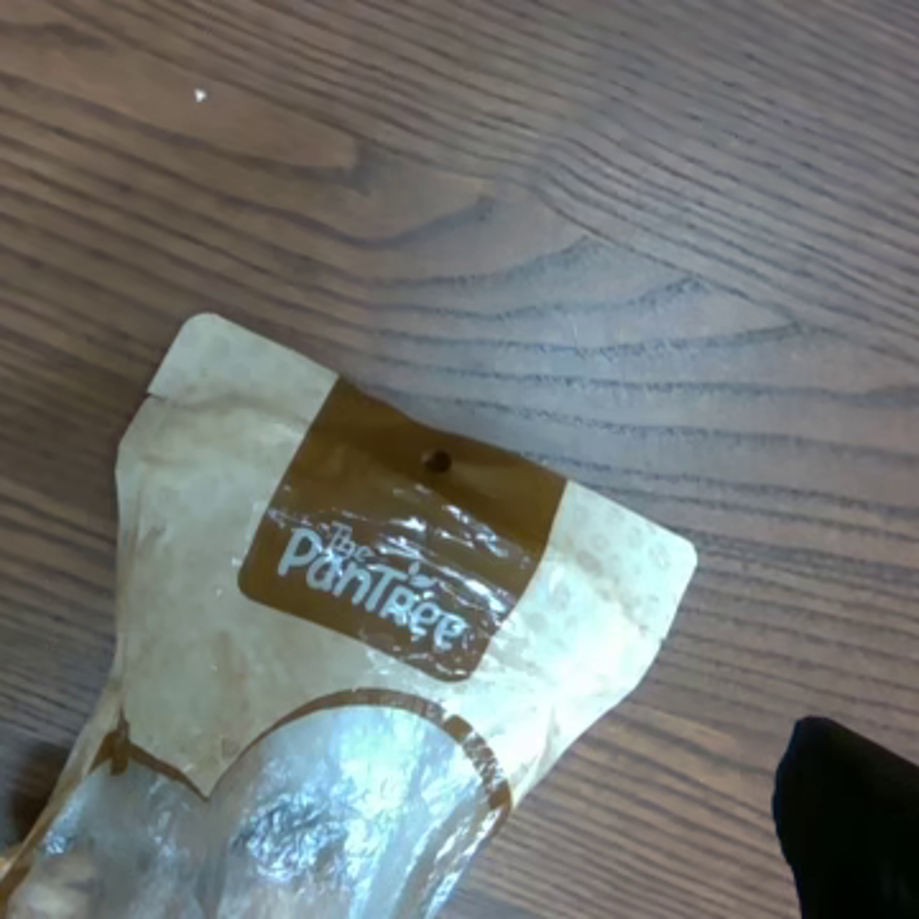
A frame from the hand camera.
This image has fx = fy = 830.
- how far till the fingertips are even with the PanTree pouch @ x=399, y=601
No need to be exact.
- That'd be 11cm.
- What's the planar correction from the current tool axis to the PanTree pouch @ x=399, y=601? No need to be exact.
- The gripper should go 1cm right and 6cm down.
